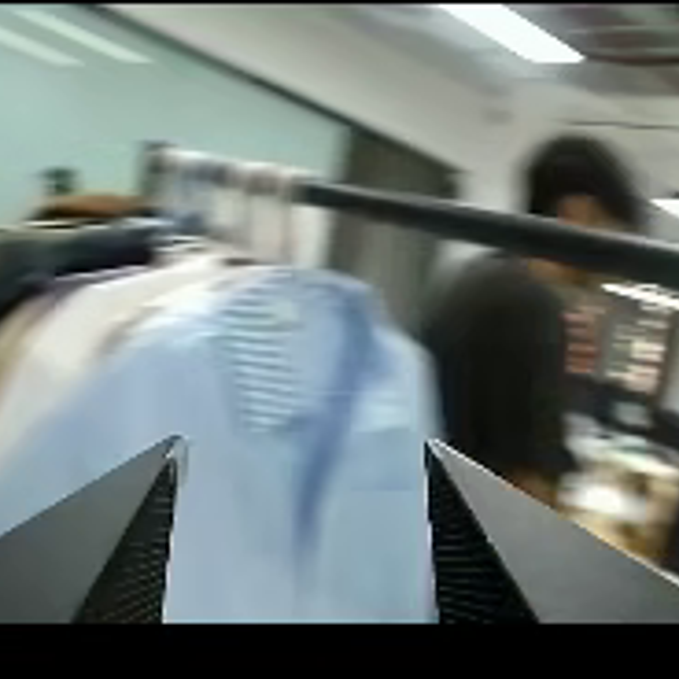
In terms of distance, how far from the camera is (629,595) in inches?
5.53

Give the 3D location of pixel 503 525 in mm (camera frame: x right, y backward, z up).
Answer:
(32, -164, -36)

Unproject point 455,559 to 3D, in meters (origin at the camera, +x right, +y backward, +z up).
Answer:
(0.024, -0.173, -0.045)

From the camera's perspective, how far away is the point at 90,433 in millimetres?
910

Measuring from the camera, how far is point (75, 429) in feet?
2.972

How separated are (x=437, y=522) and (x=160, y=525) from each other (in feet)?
0.199

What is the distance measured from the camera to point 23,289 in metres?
1.169

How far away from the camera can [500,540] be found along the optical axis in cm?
15.8

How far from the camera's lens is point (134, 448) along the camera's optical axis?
0.941 meters

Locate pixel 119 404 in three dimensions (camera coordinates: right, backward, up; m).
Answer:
(-0.243, -0.923, -0.072)

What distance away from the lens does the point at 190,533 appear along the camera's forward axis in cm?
105.4

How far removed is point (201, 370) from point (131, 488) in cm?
86.1

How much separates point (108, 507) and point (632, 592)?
9.0 cm

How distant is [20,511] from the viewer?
0.906m

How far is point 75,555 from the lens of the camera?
12.8 centimetres
